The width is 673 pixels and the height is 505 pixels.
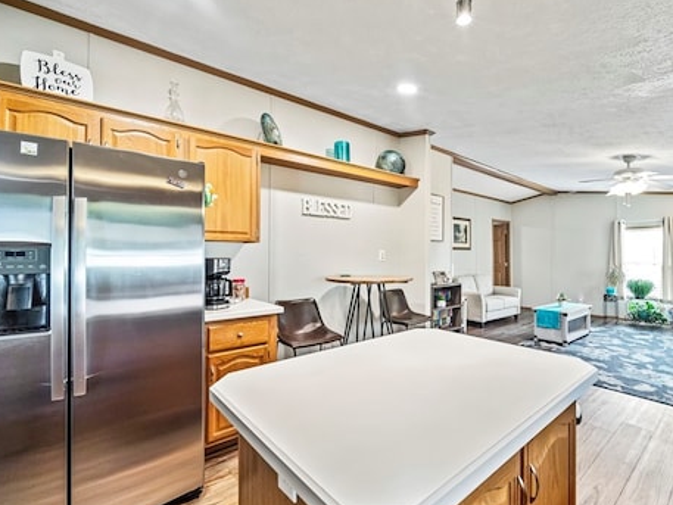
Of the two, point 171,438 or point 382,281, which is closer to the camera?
point 171,438

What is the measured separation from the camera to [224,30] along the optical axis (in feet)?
7.81

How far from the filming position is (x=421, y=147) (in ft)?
13.8

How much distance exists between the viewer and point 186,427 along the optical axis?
220 cm

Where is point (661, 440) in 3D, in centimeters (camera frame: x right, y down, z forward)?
(234, 135, 266)

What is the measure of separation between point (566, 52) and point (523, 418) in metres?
2.34

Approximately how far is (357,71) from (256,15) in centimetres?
84

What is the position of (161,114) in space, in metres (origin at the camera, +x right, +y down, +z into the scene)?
(-1.13, -0.91, 2.79)

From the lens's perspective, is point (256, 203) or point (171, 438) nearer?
point (171, 438)

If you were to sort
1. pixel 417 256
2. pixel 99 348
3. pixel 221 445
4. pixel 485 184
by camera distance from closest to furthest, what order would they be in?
pixel 99 348
pixel 221 445
pixel 417 256
pixel 485 184

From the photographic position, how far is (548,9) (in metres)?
1.90

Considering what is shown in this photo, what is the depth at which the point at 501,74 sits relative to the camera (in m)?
2.68

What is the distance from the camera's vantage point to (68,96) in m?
2.27

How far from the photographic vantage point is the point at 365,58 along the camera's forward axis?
8.47 feet

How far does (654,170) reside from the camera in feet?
17.7

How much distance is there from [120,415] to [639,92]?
3.93m

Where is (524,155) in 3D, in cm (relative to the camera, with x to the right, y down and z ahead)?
(247, -127, 497)

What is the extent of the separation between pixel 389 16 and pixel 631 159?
452cm

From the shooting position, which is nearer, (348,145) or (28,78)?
(28,78)

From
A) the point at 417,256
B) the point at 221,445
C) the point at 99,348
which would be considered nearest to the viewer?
the point at 99,348

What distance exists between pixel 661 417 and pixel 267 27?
4.07m

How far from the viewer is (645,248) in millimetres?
7374

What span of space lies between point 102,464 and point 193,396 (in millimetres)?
447
